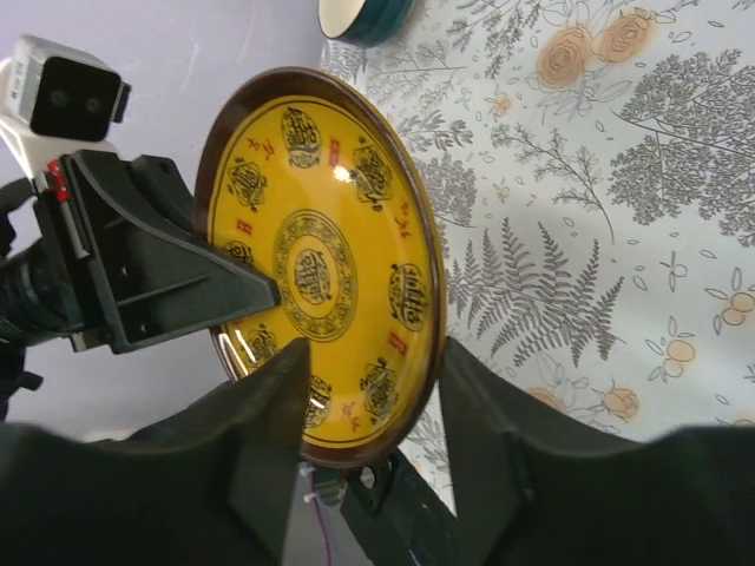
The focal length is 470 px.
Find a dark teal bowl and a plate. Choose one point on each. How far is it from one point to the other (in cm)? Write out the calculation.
Dark teal bowl: at (381, 18), depth: about 40.6 cm
Plate: at (310, 193), depth: about 18.1 cm
Offset in the image plane: about 20.4 cm
Depth offset = 40.6 - 18.1 = 22.5 cm
Straight-line distance = sqrt(offset in the image plane^2 + depth offset^2) = sqrt(20.4^2 + 22.5^2) = 30.4 cm
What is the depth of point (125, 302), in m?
0.219
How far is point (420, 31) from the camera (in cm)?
42.6
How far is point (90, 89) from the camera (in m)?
0.240
